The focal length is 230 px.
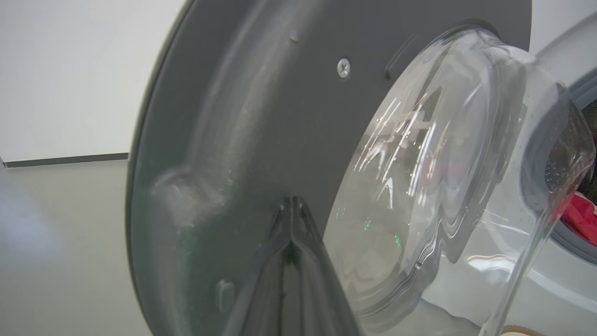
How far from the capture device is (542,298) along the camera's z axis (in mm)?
362
